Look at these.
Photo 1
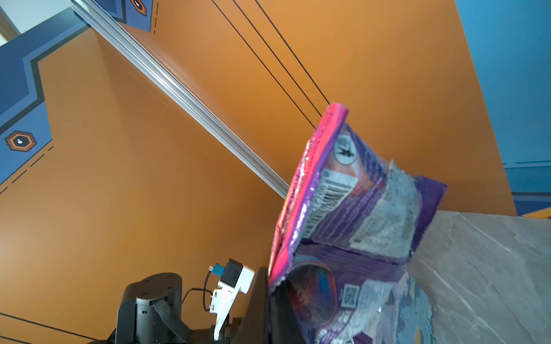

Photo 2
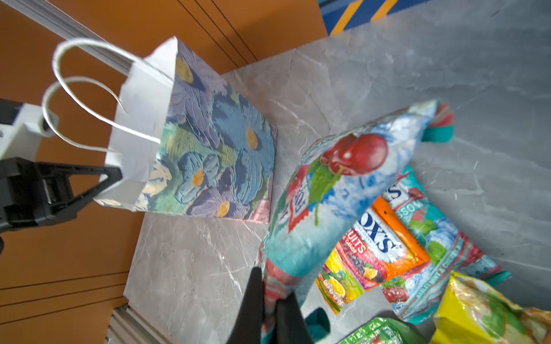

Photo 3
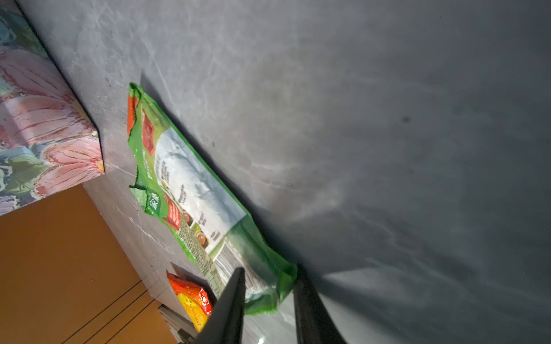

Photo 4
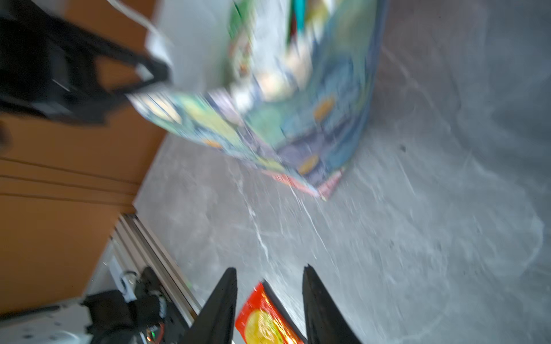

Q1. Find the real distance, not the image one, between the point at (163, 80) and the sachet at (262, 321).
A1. 347 millimeters

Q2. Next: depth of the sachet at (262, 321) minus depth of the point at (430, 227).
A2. 61 millimeters

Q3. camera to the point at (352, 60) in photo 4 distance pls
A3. 116 millimeters

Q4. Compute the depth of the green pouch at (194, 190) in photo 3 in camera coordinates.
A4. 101 millimeters

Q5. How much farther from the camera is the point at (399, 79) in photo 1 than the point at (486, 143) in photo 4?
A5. 49 millimeters

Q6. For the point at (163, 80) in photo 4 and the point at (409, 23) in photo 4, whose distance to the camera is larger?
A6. the point at (409, 23) in photo 4

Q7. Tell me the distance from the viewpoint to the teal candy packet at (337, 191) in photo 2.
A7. 70 millimeters

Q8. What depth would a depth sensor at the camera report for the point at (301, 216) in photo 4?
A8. 339 millimeters

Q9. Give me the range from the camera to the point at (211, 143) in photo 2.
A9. 253 millimeters

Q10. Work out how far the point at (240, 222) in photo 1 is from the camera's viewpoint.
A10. 728 millimeters

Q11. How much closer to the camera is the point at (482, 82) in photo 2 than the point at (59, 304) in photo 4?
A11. 295 millimeters

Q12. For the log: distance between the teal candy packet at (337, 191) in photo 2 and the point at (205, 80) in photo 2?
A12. 244 millimeters

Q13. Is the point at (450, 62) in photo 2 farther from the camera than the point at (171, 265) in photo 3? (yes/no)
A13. yes

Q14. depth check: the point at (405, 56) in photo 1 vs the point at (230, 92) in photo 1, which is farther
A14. the point at (230, 92) in photo 1

